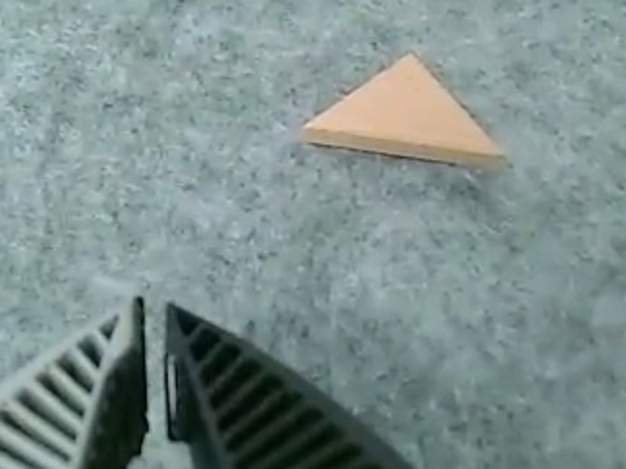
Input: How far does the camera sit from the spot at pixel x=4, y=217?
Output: 0.179 meters
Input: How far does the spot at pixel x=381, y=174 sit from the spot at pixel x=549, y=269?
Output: 0.040 meters
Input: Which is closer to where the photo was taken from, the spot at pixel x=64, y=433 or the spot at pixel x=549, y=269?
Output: The spot at pixel x=64, y=433
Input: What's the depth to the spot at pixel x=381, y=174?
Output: 0.191 meters
